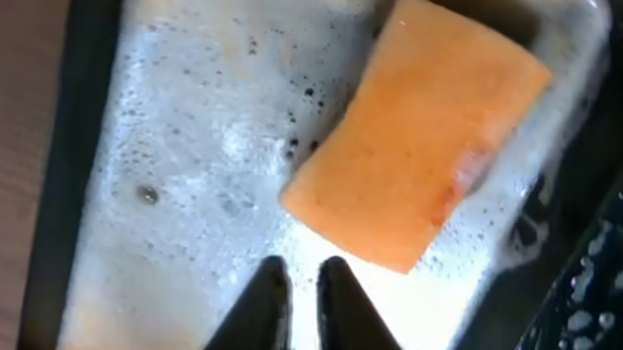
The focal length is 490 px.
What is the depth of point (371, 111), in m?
0.17
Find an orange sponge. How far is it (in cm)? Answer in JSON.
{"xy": [417, 129], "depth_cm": 16.5}
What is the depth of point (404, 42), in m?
0.16
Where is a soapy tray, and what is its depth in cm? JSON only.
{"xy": [97, 65], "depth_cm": 19.3}
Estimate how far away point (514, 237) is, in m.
0.20
